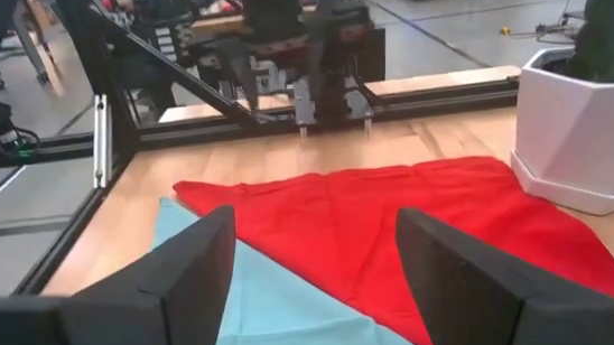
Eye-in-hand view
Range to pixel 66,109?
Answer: From where the picture was taken, pixel 66,109 is about 315.7 cm away.
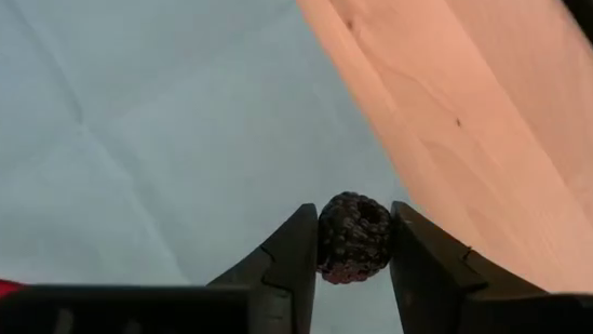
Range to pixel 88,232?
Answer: From where the picture was taken, pixel 88,232 is about 16.6 cm away.
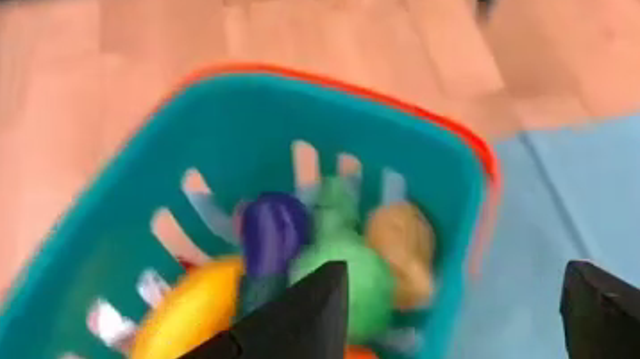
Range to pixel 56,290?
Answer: From where the picture was taken, pixel 56,290 is about 25.3 cm away.
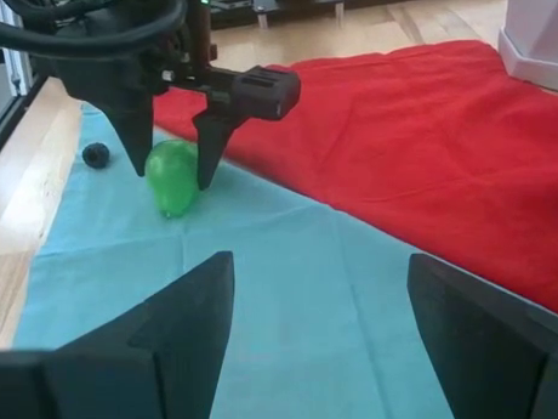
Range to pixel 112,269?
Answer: From where the picture was taken, pixel 112,269 is about 29.3 cm away.
